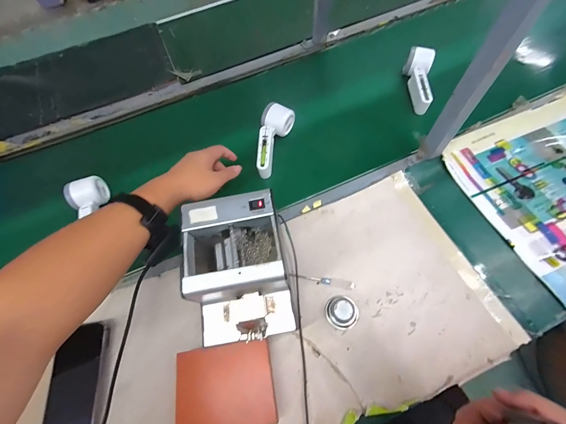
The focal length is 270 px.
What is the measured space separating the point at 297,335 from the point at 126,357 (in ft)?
0.897

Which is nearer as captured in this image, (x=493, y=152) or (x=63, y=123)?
(x=493, y=152)

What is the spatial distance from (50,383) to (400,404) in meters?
0.513

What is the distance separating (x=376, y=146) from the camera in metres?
0.630

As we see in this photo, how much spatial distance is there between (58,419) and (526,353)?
1.432 metres

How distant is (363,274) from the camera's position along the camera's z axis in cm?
45.6

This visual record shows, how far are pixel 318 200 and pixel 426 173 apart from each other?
0.727 ft

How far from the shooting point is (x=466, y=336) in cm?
39.8

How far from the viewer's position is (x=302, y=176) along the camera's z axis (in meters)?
0.615

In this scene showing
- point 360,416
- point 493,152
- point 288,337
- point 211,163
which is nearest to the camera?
point 360,416

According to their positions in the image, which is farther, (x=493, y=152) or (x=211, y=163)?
(x=493, y=152)

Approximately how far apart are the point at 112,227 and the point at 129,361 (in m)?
0.253

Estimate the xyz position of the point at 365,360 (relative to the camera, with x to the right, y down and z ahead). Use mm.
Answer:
(121, 218, 393)

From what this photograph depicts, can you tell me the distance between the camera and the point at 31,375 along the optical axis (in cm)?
24.0

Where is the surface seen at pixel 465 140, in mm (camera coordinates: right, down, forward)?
(381, -148, 559)

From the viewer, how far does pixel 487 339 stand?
0.392 m

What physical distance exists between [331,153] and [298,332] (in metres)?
0.412

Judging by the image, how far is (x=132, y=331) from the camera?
437mm

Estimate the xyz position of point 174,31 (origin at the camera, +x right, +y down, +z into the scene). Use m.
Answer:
(-0.335, -0.555, 0.828)

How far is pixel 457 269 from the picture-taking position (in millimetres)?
448

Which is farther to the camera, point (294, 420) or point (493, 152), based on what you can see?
point (493, 152)

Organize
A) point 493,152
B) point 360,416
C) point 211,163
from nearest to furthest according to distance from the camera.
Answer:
point 360,416
point 211,163
point 493,152

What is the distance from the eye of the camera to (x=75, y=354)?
42.9 cm
